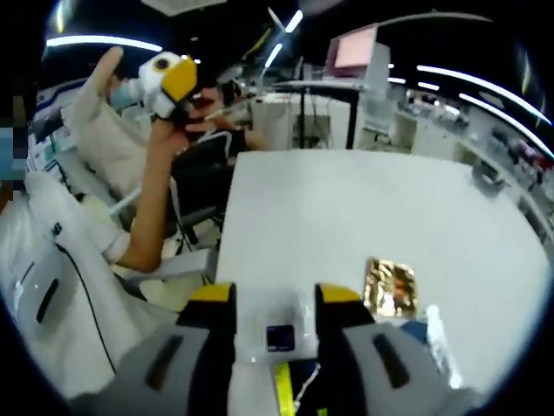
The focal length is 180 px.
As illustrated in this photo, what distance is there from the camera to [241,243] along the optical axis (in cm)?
19.6

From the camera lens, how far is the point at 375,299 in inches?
5.27

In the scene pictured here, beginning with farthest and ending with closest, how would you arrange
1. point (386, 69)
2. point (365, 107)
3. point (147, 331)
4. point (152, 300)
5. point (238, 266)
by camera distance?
point (386, 69) > point (365, 107) > point (152, 300) > point (147, 331) > point (238, 266)

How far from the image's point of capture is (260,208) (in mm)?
246

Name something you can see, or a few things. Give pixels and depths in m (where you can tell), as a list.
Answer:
- yellow strip [283,384]
- white sleeve [101,232]
- gold foil packet [390,287]: 0.140 m
- white table [346,208]: 0.246 m

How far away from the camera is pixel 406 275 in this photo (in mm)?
149

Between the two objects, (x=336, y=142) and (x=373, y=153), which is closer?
(x=373, y=153)

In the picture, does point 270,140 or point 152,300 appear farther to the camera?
point 270,140

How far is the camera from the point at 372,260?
0.563ft

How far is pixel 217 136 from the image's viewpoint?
4.091ft

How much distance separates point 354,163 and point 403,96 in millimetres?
4996

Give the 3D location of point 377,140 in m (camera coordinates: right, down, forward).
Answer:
(1.617, -1.084, 2.486)

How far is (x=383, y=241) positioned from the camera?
0.20 m

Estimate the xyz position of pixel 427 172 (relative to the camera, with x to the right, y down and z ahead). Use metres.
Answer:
(0.416, -0.096, 0.374)

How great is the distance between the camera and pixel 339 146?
1870 mm

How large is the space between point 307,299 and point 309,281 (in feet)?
0.06

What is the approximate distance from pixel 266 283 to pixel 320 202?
0.14 meters

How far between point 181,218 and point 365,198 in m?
0.55
